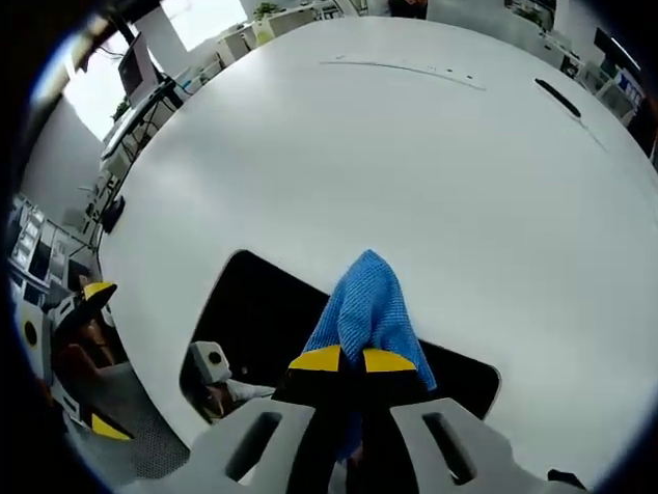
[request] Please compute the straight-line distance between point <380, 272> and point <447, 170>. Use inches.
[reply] 5.0 in.
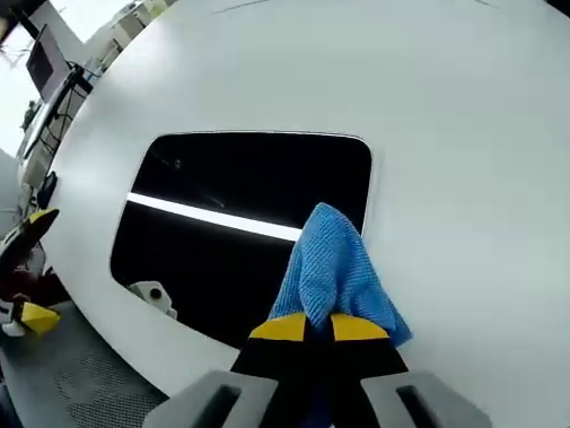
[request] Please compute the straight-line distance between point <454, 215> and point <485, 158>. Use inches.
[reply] 2.4 in.
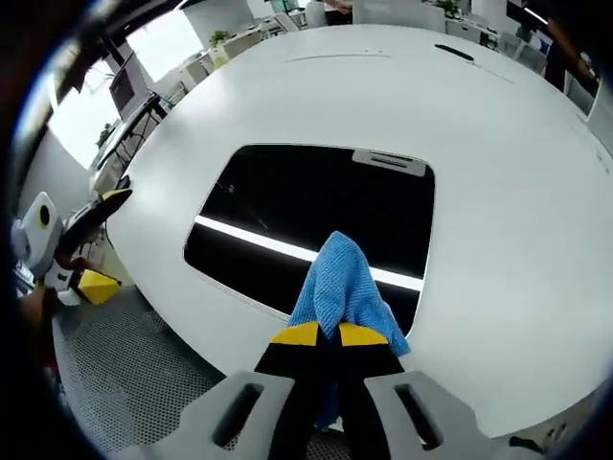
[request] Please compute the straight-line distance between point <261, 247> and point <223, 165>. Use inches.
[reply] 5.4 in.
